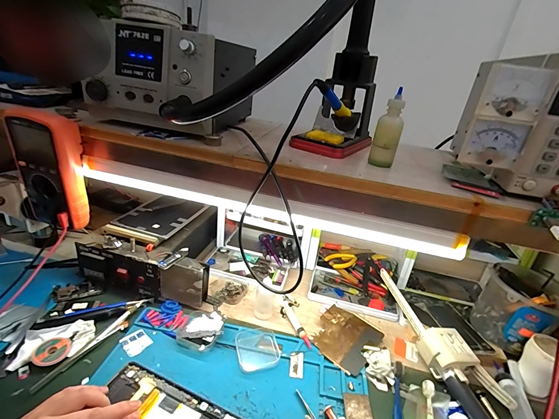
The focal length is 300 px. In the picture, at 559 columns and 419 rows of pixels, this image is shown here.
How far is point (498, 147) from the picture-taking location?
14.20 inches

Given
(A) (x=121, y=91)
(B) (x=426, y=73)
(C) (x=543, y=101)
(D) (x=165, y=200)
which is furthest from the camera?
(B) (x=426, y=73)

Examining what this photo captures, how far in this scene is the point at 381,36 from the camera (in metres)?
1.24

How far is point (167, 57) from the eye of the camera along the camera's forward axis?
0.39 m

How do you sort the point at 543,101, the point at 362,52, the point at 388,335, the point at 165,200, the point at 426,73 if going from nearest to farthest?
the point at 543,101
the point at 362,52
the point at 388,335
the point at 165,200
the point at 426,73

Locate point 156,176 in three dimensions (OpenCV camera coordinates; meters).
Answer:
(-0.187, -0.050, 0.454)

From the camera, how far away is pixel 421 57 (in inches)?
49.47

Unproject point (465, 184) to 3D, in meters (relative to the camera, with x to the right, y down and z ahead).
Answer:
(0.243, -0.032, 0.391)

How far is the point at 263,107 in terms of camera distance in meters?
0.73

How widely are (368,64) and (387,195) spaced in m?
0.23

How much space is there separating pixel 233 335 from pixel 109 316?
208 mm

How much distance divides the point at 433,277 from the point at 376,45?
39.72 inches

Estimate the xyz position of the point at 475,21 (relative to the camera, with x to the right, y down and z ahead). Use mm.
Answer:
(751, -718, 1140)

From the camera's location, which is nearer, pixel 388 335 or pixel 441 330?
pixel 441 330

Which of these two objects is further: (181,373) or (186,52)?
(181,373)

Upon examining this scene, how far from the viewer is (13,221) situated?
554 millimetres

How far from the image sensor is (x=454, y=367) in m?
0.44

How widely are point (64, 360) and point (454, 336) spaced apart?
58.9cm

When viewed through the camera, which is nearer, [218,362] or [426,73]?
[218,362]

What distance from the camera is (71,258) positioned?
60.1 centimetres

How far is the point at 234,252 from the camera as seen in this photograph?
720 mm

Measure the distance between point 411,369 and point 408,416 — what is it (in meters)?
0.09

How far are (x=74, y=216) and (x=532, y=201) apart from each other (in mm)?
644
